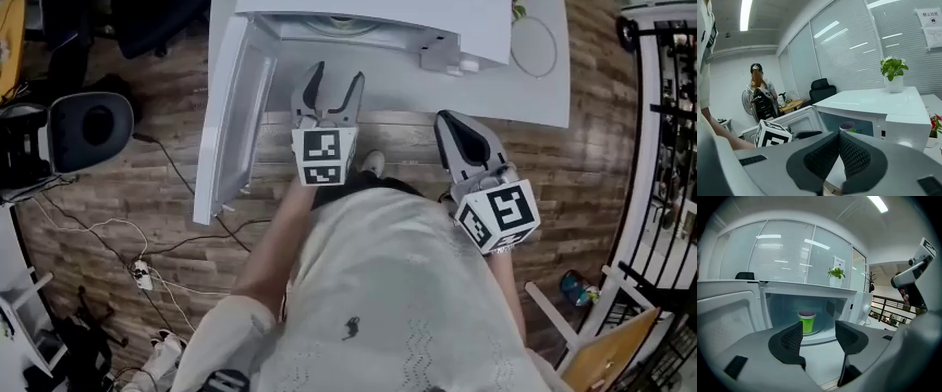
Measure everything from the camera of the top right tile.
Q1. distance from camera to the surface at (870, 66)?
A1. ~87.7 cm

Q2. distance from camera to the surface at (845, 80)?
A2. ~123.0 cm

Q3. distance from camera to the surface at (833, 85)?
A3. ~139.7 cm

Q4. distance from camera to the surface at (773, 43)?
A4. ~291.6 cm

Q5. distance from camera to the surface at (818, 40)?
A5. ~137.3 cm

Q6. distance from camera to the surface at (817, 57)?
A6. ~151.6 cm

